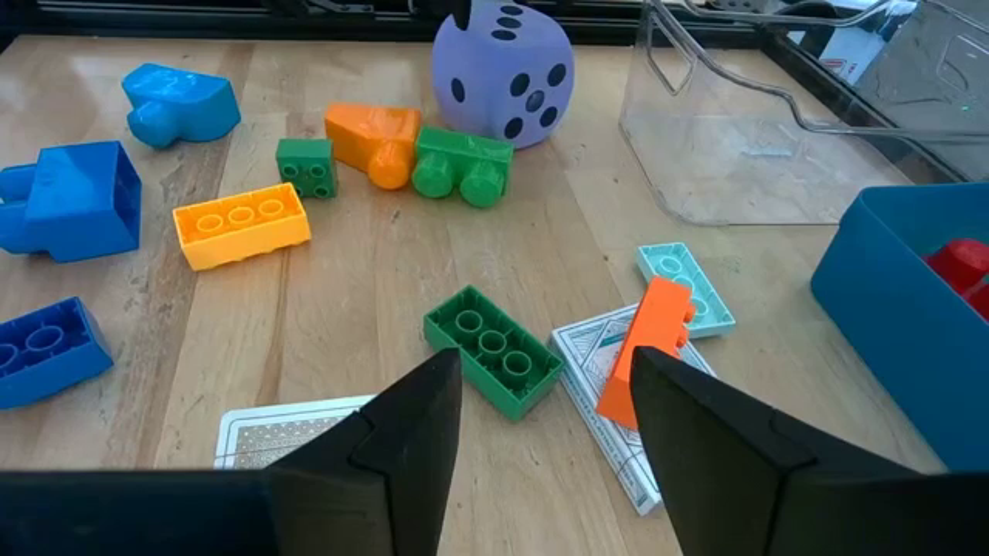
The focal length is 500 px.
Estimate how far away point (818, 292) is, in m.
0.308
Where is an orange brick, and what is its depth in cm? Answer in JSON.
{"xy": [654, 312], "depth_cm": 22.1}
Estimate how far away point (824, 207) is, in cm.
36.0
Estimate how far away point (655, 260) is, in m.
0.303
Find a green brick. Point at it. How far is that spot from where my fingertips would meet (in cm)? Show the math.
Where the fingertips would meet: at (546, 366), depth ≈ 10.9 cm
Green brick: at (493, 354), depth ≈ 23.2 cm
Ahead = object depth - fingertip depth = 23.2 - 10.9 = 12.3 cm
Right of the fingertips ≈ -1.2 cm
Down from the fingertips ≈ 1.6 cm
Total distance = √(ahead² + right² + down²) = √(12.3² + (-1.2)² + 1.6²) = 12.5 cm
